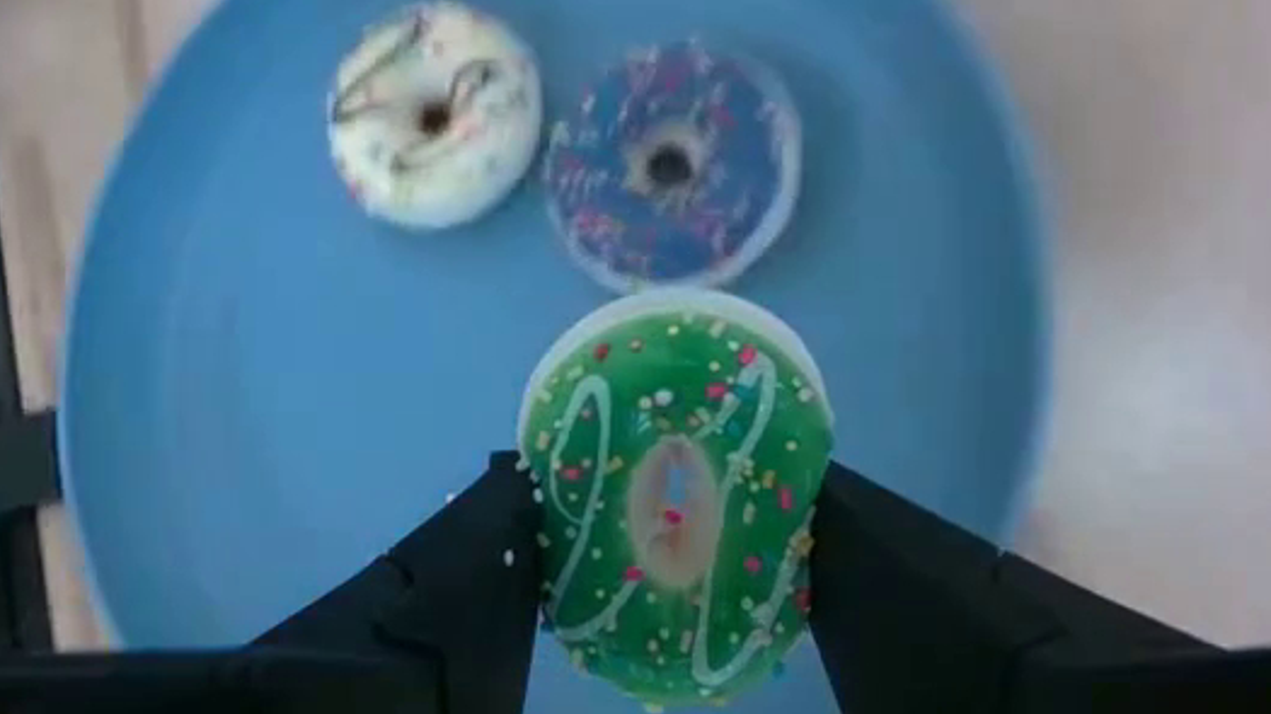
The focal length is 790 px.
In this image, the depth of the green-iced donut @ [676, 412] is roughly 9.4 cm.
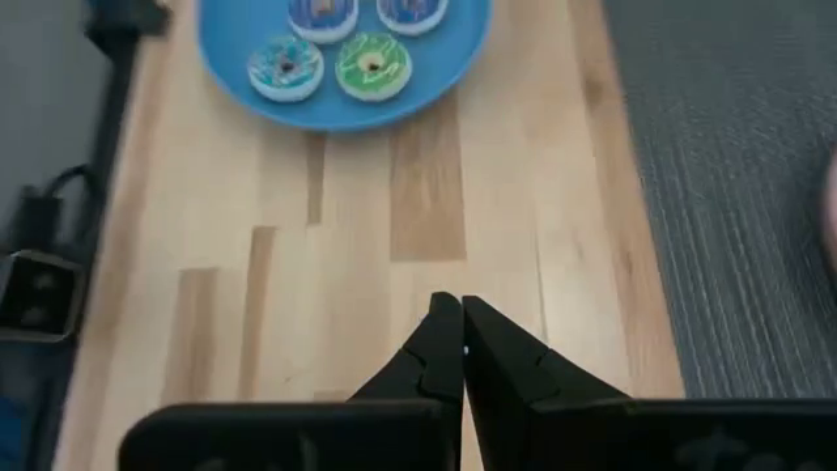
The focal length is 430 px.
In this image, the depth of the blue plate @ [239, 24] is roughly 29.5 cm.
